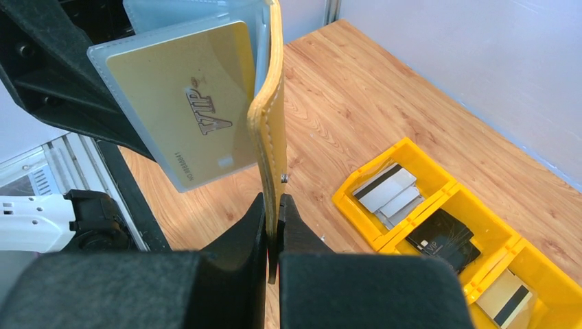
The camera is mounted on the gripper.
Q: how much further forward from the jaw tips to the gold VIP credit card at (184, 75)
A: approx. 2.7 cm
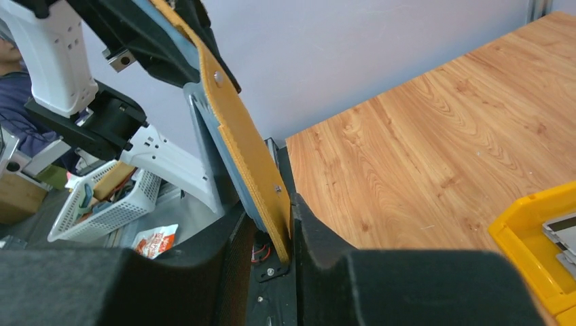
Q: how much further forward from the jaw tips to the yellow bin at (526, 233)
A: approx. 10.8 cm
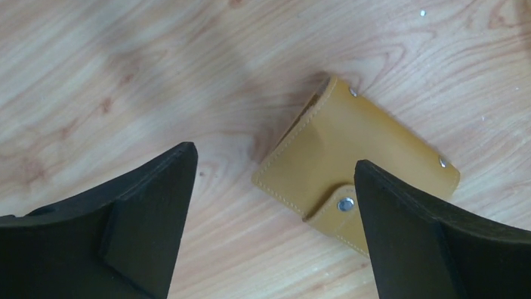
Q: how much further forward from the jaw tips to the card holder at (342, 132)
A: approx. 2.9 cm
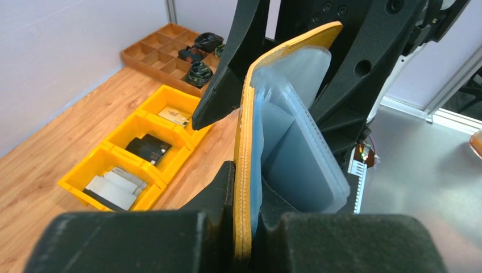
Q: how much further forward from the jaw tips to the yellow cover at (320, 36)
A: approx. 4.8 cm
